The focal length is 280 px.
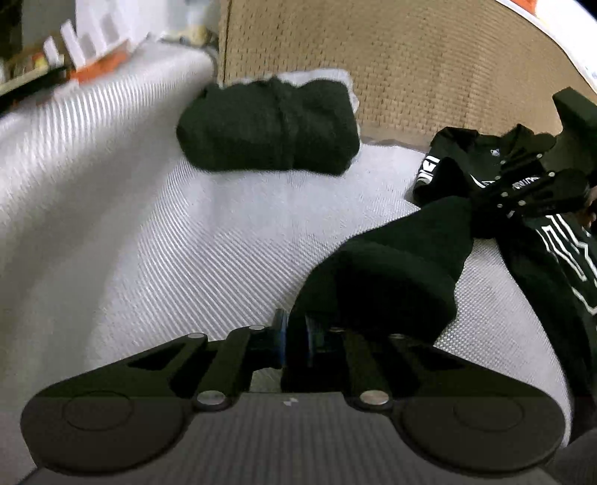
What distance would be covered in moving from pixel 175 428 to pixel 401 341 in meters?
0.07

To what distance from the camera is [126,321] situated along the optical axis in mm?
180

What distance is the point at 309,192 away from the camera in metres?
0.32

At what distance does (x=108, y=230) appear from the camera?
0.628ft

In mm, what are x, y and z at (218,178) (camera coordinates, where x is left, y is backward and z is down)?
(97, -320, -90)

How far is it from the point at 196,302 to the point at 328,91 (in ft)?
0.99

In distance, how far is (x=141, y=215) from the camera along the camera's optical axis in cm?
24.2

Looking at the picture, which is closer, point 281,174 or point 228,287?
point 228,287

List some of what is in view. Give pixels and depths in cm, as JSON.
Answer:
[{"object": "tan woven panel", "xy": [428, 67], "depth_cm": 37.8}]

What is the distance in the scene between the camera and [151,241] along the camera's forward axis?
23.5 centimetres

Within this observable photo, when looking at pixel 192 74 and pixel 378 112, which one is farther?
pixel 378 112

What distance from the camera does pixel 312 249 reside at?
10.00 inches

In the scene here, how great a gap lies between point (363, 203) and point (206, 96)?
25.3 cm

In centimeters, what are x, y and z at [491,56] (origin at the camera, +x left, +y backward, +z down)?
(-38.5, -34.9, -39.1)

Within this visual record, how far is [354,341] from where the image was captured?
0.287ft

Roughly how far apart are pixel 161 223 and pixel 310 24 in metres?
0.39

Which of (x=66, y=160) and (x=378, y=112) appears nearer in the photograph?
(x=66, y=160)

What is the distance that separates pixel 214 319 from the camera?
0.643 ft
